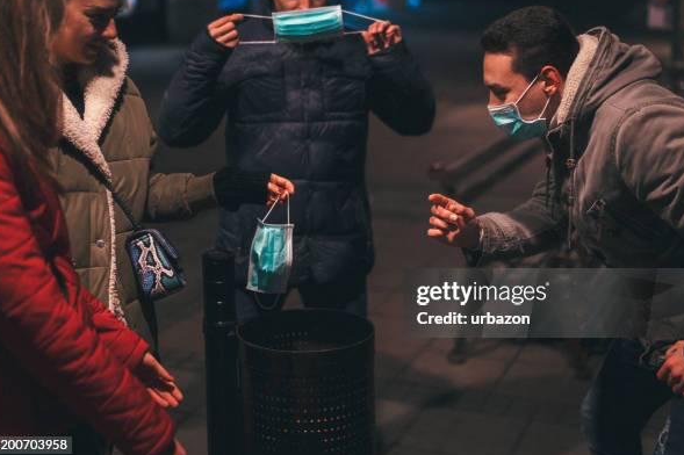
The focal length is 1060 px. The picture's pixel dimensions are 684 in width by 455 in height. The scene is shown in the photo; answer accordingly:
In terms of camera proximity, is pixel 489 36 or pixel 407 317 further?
pixel 407 317

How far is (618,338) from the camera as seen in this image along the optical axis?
339 centimetres

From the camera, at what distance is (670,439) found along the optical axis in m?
3.16

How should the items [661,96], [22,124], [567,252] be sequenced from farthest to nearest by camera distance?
[567,252]
[661,96]
[22,124]

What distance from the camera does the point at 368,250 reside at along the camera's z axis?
4313mm

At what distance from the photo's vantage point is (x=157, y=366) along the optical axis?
272cm

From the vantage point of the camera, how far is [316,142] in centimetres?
411

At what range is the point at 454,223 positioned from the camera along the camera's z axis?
138 inches

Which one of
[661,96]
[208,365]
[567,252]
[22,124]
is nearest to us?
[22,124]

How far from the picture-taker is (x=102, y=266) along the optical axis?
10.5ft

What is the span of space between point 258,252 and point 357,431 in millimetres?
895

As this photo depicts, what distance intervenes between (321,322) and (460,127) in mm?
10219

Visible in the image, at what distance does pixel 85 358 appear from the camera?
221 centimetres

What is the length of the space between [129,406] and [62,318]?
258 millimetres

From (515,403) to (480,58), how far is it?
55.6ft

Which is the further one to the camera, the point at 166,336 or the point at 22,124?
the point at 166,336

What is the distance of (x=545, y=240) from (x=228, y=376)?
121 cm

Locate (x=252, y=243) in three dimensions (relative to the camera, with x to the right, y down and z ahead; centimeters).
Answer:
(-33, 6, 396)

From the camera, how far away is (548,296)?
204 inches

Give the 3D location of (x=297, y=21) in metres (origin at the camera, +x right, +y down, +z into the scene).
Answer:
(-0.17, -0.79, 4.06)

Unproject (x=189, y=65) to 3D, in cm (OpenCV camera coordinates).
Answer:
(-59, -63, 413)

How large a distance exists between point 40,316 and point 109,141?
1241 mm
